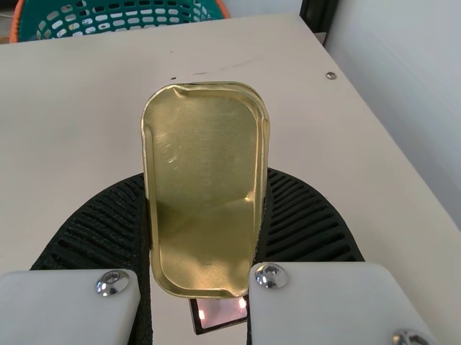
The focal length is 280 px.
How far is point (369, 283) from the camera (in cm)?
6.2
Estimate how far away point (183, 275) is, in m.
0.109
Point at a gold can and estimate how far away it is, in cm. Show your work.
Location: (205, 129)
Opposite edges: (205, 83), (205, 297)
Apparent size = 297 - 83 = 214 px
Actual size ≈ 8.1 cm
Distance from the camera = focal length × actual size / apparent size = 280 × 8.1 / 214 = 10.6 cm
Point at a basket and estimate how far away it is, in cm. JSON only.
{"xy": [39, 19], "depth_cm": 53.3}
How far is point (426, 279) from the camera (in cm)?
24.1
